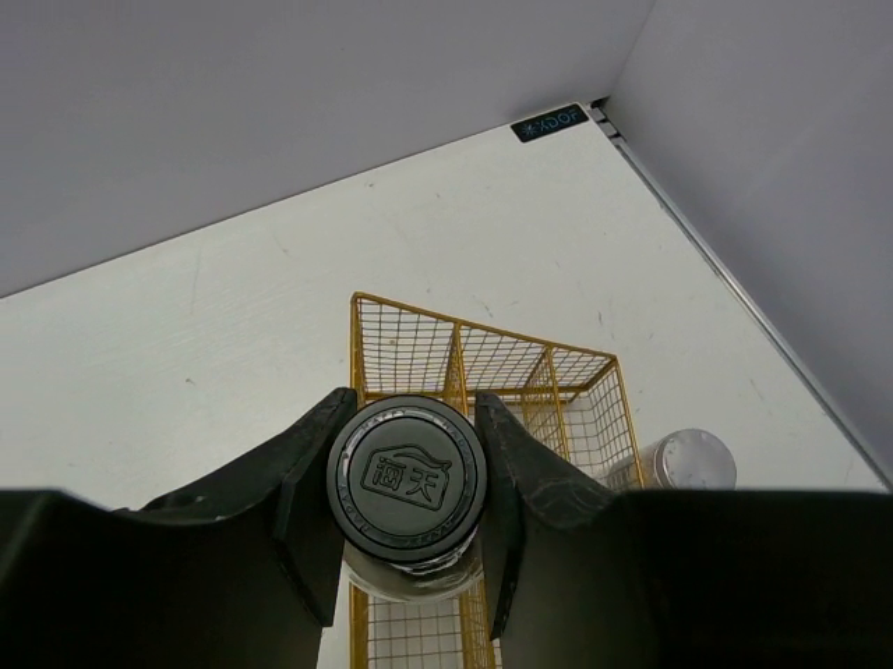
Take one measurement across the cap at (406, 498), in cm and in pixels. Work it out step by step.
True size ≈ 3.2 cm
Opposite edges: (406, 396), (406, 562)
Apparent size = 562 - 396 = 166 px
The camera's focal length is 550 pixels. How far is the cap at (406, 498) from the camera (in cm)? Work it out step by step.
Distance = focal length · true size / apparent size = 550 · 3.2 / 166 = 10.6 cm
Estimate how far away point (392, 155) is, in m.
0.666
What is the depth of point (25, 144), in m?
0.443
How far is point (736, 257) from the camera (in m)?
0.684
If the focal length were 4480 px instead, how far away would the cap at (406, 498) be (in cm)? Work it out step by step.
Distance = focal length · true size / apparent size = 4480 · 3.2 / 166 = 86.4 cm
